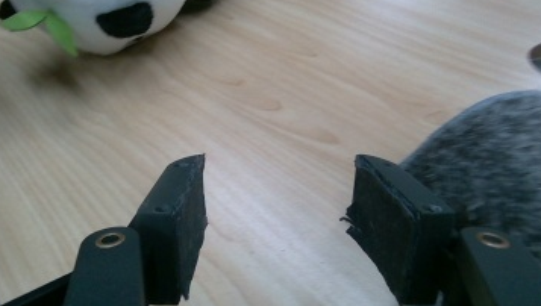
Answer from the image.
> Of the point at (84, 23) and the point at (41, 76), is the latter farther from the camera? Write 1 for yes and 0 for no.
1
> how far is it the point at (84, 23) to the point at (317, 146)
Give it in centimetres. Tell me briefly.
Looks like 18.8 cm.
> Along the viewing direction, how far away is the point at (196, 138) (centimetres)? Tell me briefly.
I'd say 23.1 cm.
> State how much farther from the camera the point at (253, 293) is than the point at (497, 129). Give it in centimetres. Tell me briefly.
By about 3.0 cm.
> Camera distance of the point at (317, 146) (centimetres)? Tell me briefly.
The point at (317, 146) sits about 22.0 cm away.
